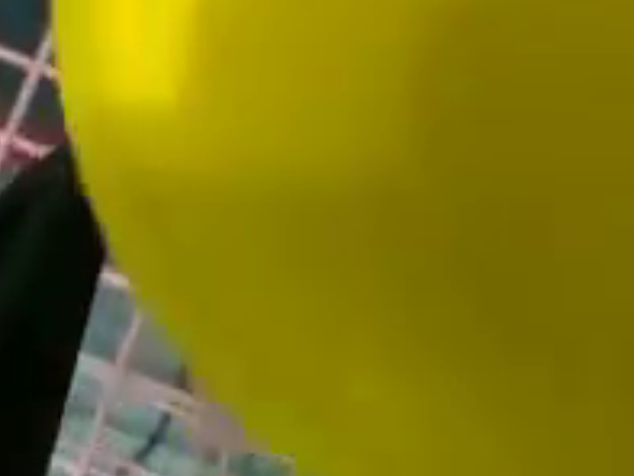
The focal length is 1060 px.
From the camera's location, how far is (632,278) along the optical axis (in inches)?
1.80

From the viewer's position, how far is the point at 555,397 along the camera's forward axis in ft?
0.15

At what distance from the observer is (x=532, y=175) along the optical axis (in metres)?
0.05

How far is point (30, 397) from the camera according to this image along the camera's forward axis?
104 mm

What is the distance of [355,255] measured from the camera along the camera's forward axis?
4.9cm

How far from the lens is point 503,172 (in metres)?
0.05

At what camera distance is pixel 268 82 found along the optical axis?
5.1 cm

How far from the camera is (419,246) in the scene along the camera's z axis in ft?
0.16

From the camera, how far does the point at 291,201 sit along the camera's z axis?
5.0 centimetres
